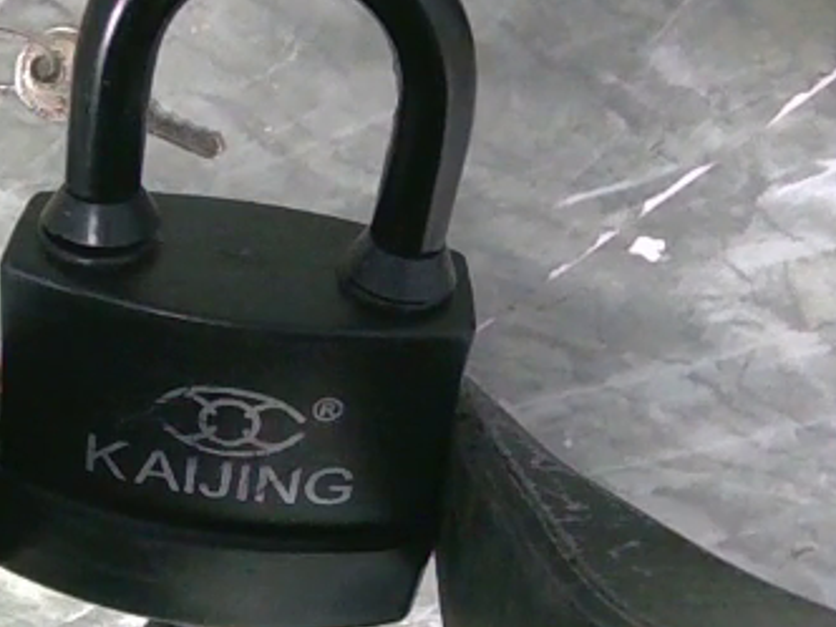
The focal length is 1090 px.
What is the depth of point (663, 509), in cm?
27.8
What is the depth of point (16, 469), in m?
0.127
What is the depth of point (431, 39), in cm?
11.2
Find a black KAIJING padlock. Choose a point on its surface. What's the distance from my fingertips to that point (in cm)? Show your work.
Where the fingertips would meet: at (227, 391), depth ~ 14.9 cm
Black KAIJING padlock: at (235, 384), depth ~ 11.9 cm
Ahead = object depth - fingertip depth = 11.9 - 14.9 = -3.0 cm
Right of the fingertips ~ 0.2 cm
Down from the fingertips ~ -0.4 cm
Total distance = sqrt(ahead**2 + right**2 + down**2) = sqrt((-3.0)**2 + 0.2**2 + (-0.4)**2) = 3.0 cm
